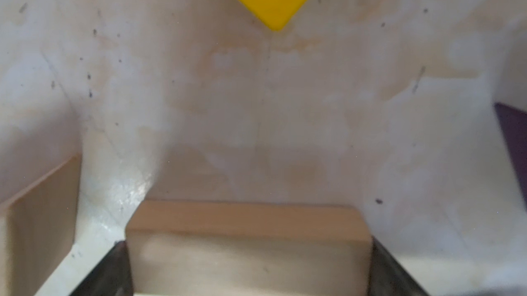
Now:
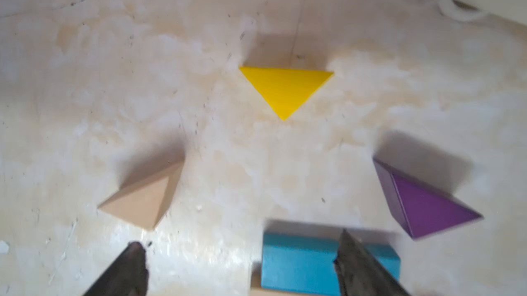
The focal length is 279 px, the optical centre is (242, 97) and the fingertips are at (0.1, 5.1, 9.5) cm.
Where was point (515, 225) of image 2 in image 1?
out of view
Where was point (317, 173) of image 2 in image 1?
[364, 147]
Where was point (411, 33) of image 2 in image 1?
out of view
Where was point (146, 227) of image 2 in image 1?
out of view
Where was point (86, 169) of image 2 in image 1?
out of view
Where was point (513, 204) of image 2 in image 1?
out of view
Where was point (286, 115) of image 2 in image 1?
[283, 16]
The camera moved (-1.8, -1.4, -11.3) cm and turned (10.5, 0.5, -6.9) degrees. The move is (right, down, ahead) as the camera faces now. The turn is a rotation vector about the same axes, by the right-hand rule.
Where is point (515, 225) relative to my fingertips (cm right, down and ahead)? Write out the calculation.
Same point in image 1: out of view, so can't triangulate
Depth ≈ 19.0 cm
Right of the camera ≈ 18.7 cm
Down from the camera ≈ 8.2 cm
From the fingertips = (right, down, depth) - fingertips = (18.7, 8.2, 19.0) - (0.1, 5.1, 9.5) = (18.6, 3.1, 9.5) cm
Would the fingertips close on that exact spot? no
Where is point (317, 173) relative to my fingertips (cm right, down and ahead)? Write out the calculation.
Same point in image 1: (364, 147)
Lens distortion: small, but non-square pixels can throw off triangulation
Depth ≈ 19.9 cm
Right of the camera ≈ 5.3 cm
Down from the camera ≈ 5.0 cm
From the fingertips = (right, down, depth) - fingertips = (5.3, 5.0, 19.9) - (0.1, 5.1, 9.5) = (5.2, -0.1, 10.4) cm
Would the fingertips close on that exact spot? no
